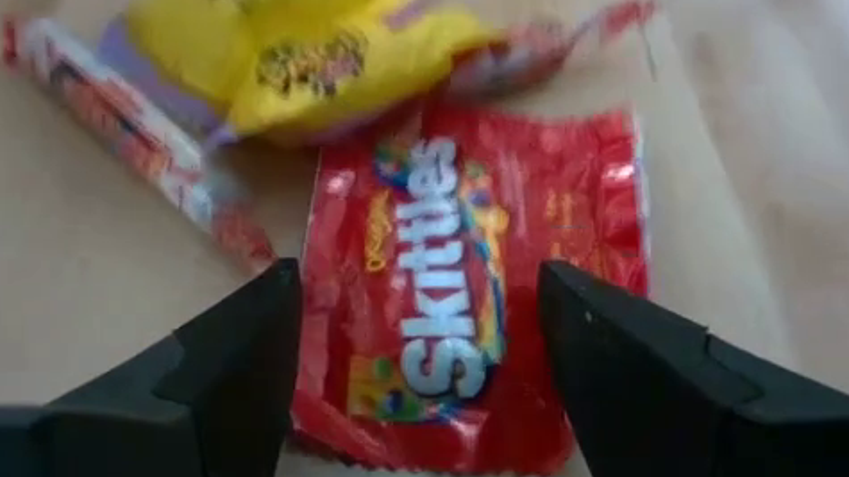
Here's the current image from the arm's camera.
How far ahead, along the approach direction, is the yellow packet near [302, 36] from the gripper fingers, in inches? The yellow packet near [302, 36] is 1.1 in ahead.
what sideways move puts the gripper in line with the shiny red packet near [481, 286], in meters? I'd say 0.011 m right.
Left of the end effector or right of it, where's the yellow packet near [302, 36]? Left, no doubt.
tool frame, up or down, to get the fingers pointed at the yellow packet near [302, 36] Shift up.
